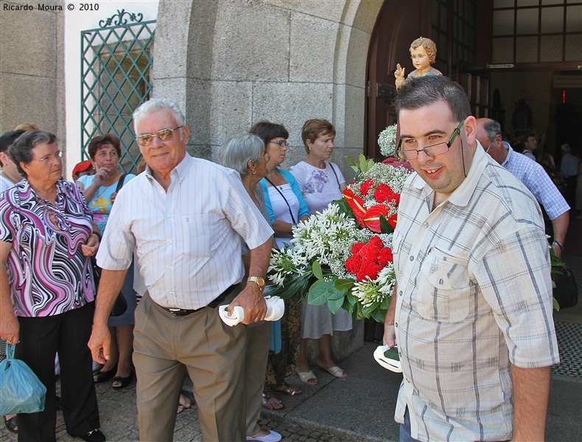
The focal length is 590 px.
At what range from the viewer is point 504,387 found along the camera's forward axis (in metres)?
1.87

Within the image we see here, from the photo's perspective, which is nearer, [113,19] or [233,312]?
[233,312]

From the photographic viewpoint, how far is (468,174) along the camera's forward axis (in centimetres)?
185

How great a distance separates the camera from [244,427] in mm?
3080

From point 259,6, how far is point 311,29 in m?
0.53

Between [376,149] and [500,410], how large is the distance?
3962 millimetres

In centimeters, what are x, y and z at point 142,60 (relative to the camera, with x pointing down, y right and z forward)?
(-159, -147, 584)

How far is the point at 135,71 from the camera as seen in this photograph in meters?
5.89

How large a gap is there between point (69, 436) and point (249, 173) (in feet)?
7.16

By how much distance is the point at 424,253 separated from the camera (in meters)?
1.91

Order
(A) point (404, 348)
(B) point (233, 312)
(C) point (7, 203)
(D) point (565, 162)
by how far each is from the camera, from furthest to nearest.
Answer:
1. (D) point (565, 162)
2. (C) point (7, 203)
3. (B) point (233, 312)
4. (A) point (404, 348)

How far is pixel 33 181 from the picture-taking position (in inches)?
145

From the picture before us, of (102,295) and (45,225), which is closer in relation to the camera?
(102,295)

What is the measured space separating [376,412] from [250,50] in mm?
3260

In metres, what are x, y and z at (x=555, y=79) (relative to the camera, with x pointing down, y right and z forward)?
(-3.75, 6.98, 15.59)

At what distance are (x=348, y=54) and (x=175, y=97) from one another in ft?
5.16

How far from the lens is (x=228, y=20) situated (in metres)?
5.34

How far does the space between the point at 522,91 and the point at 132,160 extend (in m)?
12.6

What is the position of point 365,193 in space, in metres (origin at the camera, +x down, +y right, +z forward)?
(-0.16, 0.43, 3.45)

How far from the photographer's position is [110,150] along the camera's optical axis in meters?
4.88

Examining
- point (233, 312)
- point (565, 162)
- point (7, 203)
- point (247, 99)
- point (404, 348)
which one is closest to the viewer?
point (404, 348)

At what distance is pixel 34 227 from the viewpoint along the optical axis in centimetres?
357

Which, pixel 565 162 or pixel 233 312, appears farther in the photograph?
pixel 565 162
